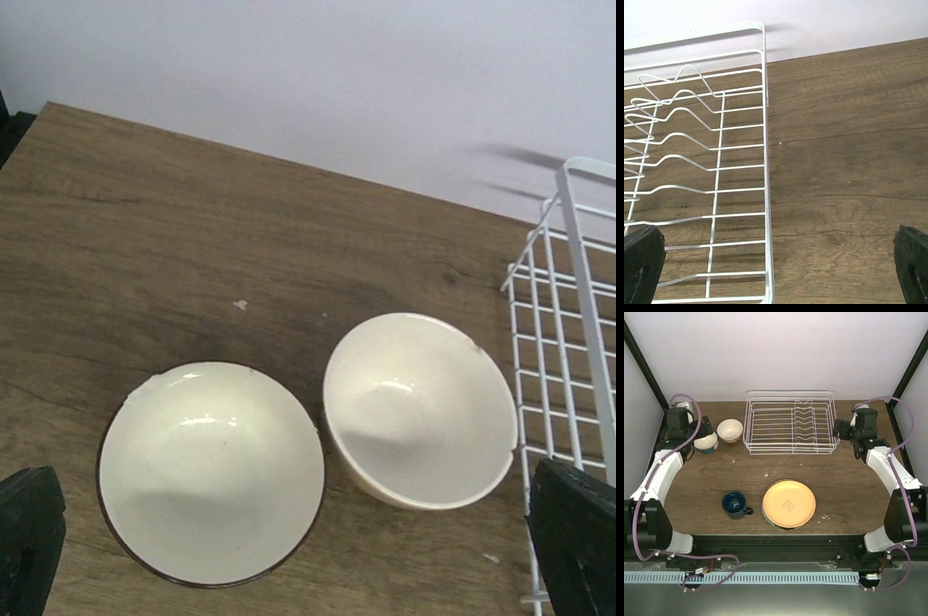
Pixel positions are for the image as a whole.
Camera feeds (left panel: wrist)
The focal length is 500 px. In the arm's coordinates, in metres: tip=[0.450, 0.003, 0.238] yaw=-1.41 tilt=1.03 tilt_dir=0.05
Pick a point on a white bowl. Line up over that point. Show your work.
White bowl: pixel (211, 468)
Spot straight below the gripper: (231, 579)
Gap right in the picture ≈ -0.012 m
Gap up in the picture ≈ 0.057 m
Picture right, in the arm's axes = (cos(yaw), sin(yaw)) = (cos(-1.41), sin(-1.41)) = (0.160, -0.987)
Picture up, in the arm's axes = (-sin(yaw), cos(yaw)) = (0.987, 0.160)
Move = gap right × picture right + gap up × picture up = -0.012 × (0.160, -0.987) + 0.057 × (0.987, 0.160) = (0.054, 0.021) m
Target = tip + move = (0.450, 0.003) + (0.054, 0.021) = (0.504, 0.024) m
Length of the move = √(0.054² + 0.021²) = 0.058 m
Lined up to begin with (within 0.02 m)? 0.058 ≥ 0.02, so no
